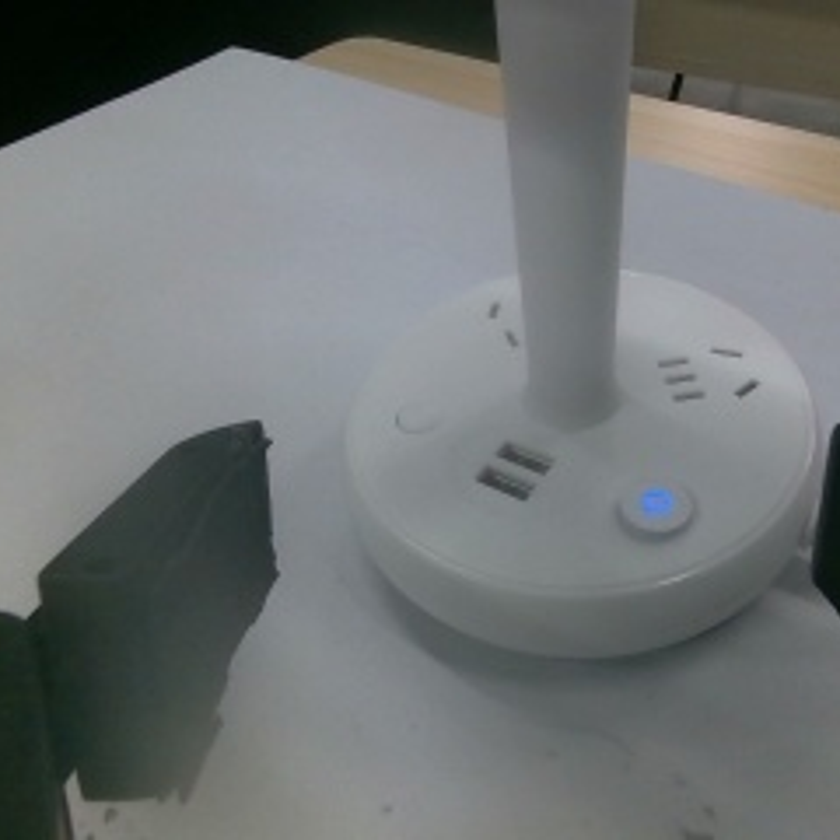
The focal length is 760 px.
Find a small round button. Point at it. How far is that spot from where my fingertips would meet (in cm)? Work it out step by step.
Where the fingertips would meet: at (535, 463), depth ≈ 11.2 cm
Small round button: at (659, 505), depth ≈ 15.8 cm
Forward = object depth - fingertip depth = 15.8 - 11.2 = 4.6 cm
Right of the fingertips ≈ 2.9 cm
Down from the fingertips ≈ 1.1 cm
Distance = √(forward² + right² + down²) = √(4.6² + 2.9² + 1.1²) = 5.5 cm
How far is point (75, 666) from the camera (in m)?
0.065
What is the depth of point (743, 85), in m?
1.318
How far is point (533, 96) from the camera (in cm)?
12.8
